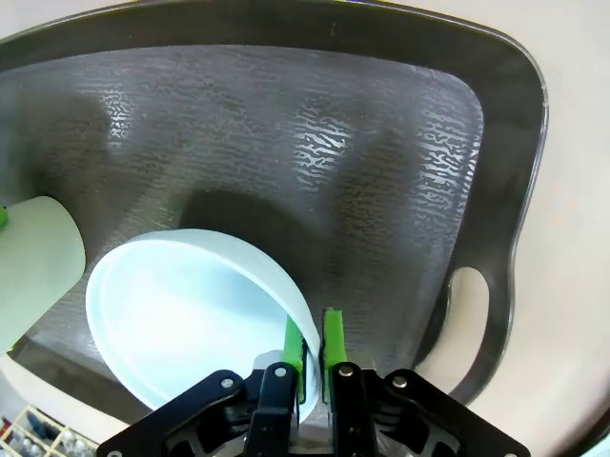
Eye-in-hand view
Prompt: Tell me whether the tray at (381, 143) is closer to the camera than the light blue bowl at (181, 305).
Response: yes

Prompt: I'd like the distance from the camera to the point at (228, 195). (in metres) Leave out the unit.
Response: 0.167

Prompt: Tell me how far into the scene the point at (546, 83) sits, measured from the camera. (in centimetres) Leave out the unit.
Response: 10.8

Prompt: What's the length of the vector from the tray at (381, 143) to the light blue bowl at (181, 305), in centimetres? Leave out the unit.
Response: 12.4

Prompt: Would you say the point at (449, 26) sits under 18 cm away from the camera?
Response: yes

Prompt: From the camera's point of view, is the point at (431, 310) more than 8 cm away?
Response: yes

